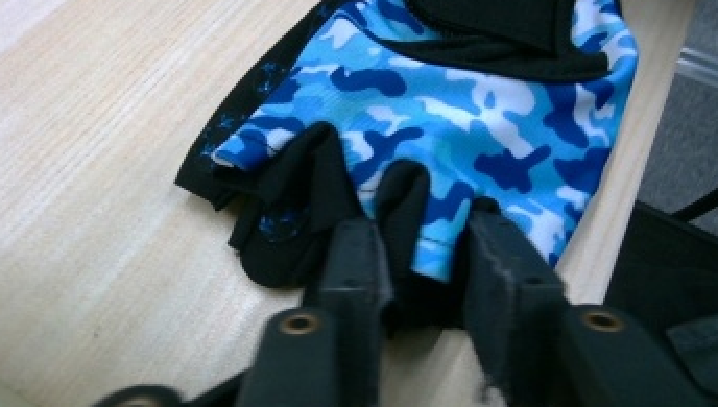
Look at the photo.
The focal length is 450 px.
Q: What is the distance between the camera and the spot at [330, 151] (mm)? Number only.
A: 95
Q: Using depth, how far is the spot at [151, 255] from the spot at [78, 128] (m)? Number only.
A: 0.048
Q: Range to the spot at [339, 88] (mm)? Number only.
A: 115
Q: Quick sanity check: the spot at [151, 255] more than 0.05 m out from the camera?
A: Yes.
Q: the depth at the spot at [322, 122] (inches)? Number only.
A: 4.4
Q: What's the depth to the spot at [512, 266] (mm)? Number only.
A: 73
